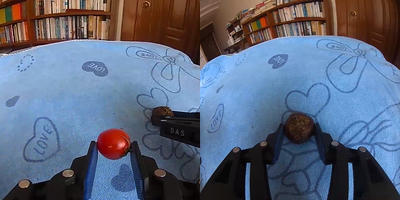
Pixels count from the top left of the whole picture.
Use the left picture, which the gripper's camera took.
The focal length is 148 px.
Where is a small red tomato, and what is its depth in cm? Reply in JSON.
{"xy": [113, 143], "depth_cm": 11.3}
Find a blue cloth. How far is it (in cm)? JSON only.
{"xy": [66, 96], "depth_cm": 27.4}
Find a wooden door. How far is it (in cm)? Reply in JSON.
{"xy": [165, 0], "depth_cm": 100.9}
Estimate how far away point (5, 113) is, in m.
0.22
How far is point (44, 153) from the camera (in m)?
0.18
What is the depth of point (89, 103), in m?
0.26
